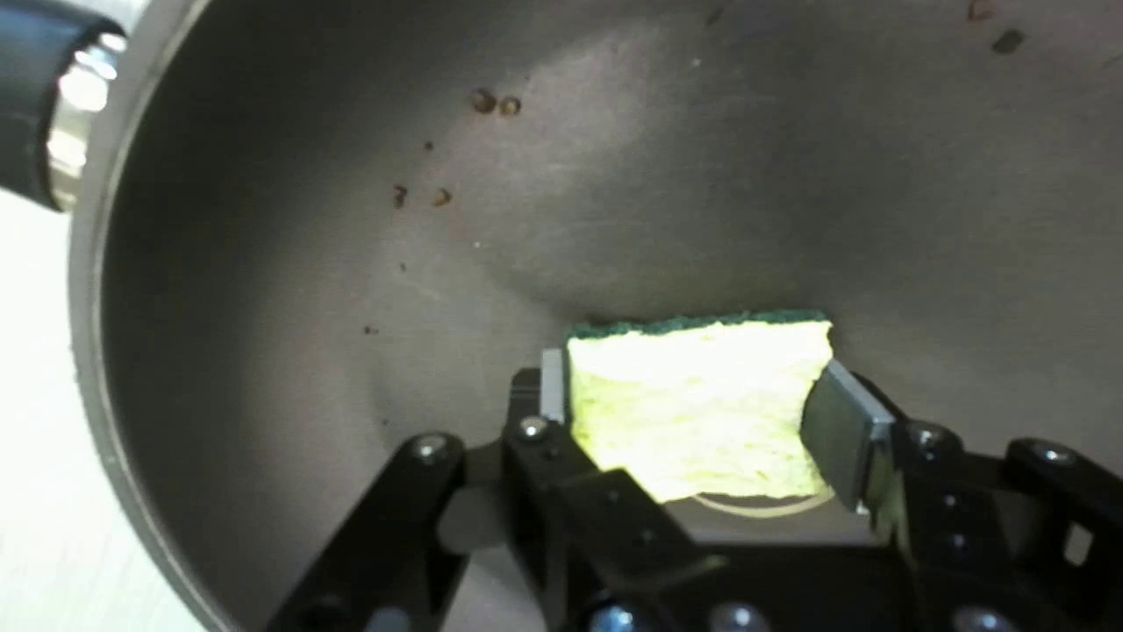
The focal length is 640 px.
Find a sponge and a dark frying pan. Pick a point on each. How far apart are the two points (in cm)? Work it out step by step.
Sponge: pixel (702, 396), depth ≈ 15.6 cm
Dark frying pan: pixel (263, 263), depth ≈ 16.2 cm
Difference across the image ≈ 11.4 cm
Depth difference = 16.2 − 15.6 = 0.6 cm
Total distance = √(difference across the image² + depth difference²) = √(11.4² + 0.6²) = 11.4 cm
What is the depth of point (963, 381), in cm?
16.5
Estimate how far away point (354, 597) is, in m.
0.084
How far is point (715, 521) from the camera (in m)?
0.191
